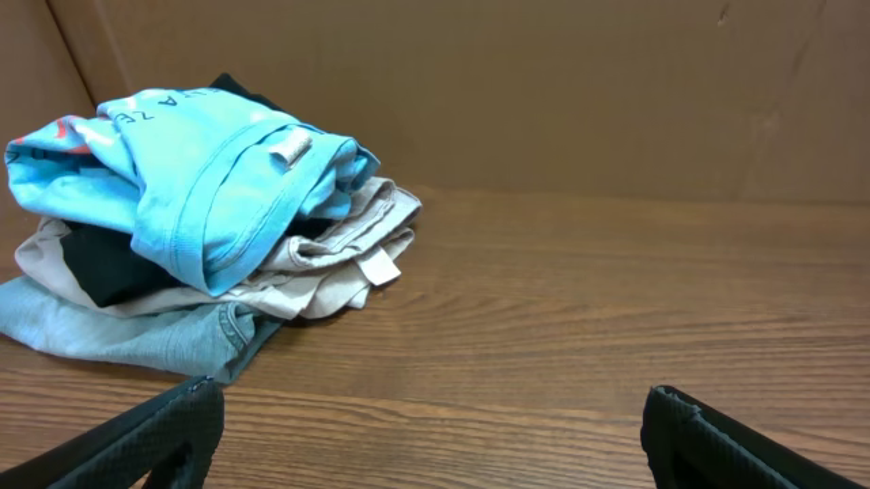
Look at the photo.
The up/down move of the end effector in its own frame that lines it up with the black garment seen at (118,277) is 2.9in down.
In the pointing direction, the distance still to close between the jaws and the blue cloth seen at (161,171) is 8.5in.
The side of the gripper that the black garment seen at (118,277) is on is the left.
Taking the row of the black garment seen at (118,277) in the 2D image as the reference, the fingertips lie below it.
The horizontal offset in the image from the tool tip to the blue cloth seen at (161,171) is 7.3in left.
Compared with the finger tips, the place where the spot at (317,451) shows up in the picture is lower.
